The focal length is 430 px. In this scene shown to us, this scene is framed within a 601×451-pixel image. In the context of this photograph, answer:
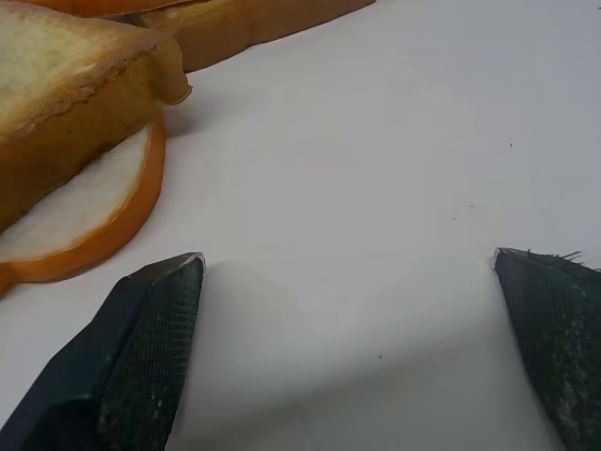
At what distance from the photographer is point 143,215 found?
0.120 m

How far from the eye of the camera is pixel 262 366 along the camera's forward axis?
0.094 meters

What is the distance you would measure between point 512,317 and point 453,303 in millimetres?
15

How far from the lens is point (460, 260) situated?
10.4 cm

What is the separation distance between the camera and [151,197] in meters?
0.123

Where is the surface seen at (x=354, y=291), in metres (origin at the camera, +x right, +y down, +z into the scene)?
(0.013, 0.016, 0.102)

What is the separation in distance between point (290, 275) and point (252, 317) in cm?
1.4

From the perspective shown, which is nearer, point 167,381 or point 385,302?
point 167,381

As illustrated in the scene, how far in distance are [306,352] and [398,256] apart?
0.033 meters

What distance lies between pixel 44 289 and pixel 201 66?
107 mm

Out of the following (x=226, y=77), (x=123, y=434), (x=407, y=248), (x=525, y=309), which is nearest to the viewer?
(x=123, y=434)

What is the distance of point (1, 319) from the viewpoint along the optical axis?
10.9cm

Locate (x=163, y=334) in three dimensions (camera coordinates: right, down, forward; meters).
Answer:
(-0.025, 0.020, 0.079)

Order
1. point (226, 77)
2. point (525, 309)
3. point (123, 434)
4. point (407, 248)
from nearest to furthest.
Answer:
point (123, 434), point (525, 309), point (407, 248), point (226, 77)

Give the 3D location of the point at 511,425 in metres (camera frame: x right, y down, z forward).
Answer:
(0.043, 0.041, 0.083)

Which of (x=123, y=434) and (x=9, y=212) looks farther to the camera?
(x=9, y=212)

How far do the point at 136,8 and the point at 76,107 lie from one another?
7.0 centimetres

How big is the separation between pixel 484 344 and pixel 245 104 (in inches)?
4.30

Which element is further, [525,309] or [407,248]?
[407,248]

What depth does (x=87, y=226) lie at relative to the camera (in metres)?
0.110

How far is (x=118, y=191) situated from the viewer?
0.116m

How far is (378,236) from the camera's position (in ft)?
0.363

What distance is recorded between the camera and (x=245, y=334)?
0.325 ft
